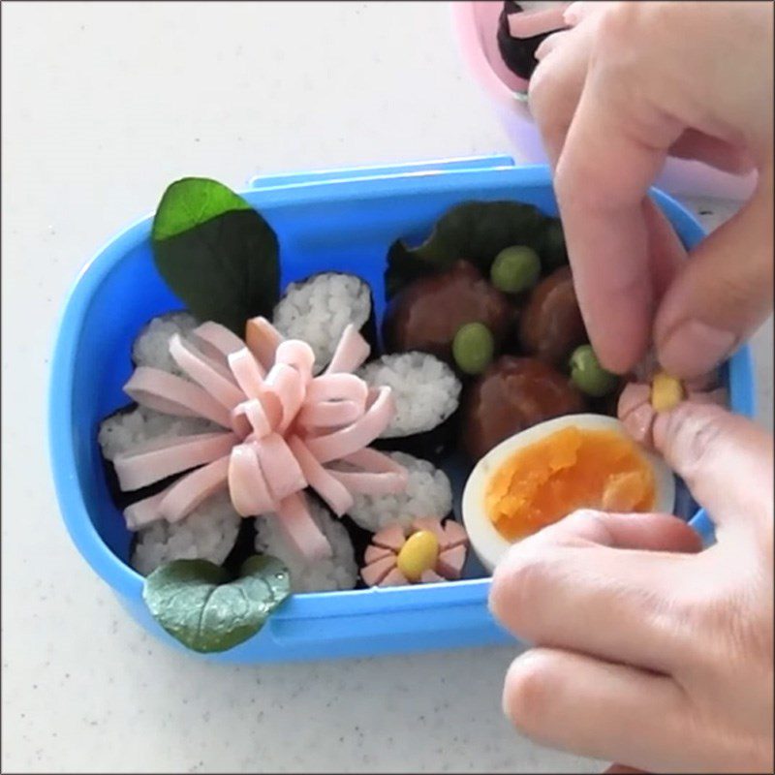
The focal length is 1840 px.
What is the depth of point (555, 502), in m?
0.425
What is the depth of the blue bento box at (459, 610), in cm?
43.5
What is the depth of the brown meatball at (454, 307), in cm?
45.2
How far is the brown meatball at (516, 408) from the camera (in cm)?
44.0
